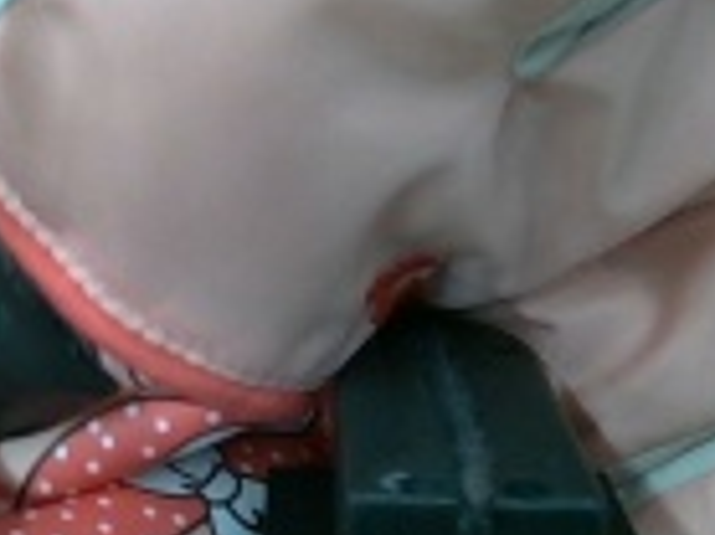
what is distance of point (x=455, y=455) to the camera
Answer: About 0.081 m from the camera.
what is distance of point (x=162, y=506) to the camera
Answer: About 0.110 m from the camera.
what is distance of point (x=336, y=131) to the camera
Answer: About 0.093 m from the camera.
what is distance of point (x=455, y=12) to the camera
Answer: About 0.088 m from the camera.
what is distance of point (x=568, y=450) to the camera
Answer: About 0.081 m from the camera.
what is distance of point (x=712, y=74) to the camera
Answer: About 0.098 m from the camera.
